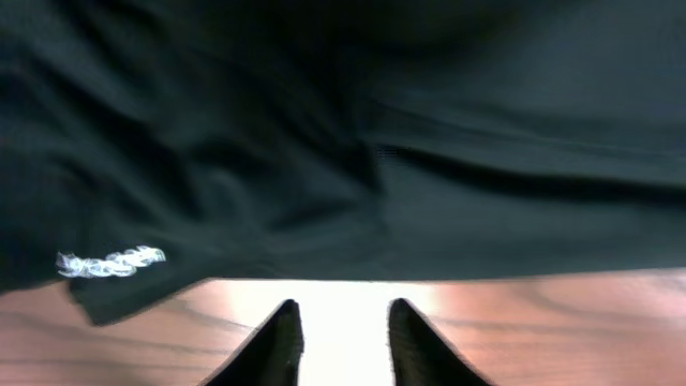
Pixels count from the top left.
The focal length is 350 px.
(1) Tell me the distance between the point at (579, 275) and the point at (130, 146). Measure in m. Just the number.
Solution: 0.254
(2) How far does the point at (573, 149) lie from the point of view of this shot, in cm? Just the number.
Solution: 17.9
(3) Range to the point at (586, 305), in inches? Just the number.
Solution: 8.5
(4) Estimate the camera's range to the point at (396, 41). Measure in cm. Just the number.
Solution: 15.2
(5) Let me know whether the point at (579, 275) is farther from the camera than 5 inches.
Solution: yes
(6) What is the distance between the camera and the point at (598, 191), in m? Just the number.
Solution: 0.187
